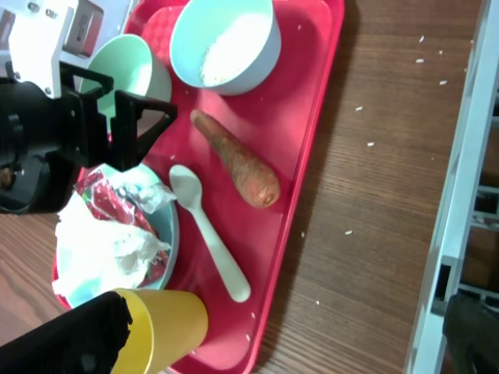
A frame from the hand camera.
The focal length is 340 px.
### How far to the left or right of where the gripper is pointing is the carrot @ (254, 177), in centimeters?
The side-to-side move that centers the gripper on the carrot @ (254, 177) is 2.8 centimeters left.

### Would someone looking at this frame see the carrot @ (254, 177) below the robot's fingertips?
No.

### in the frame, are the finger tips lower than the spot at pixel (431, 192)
Yes.

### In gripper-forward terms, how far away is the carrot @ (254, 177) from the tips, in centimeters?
Looking down the gripper's axis, the fingertips are behind the carrot @ (254, 177) by 19.8 centimeters.

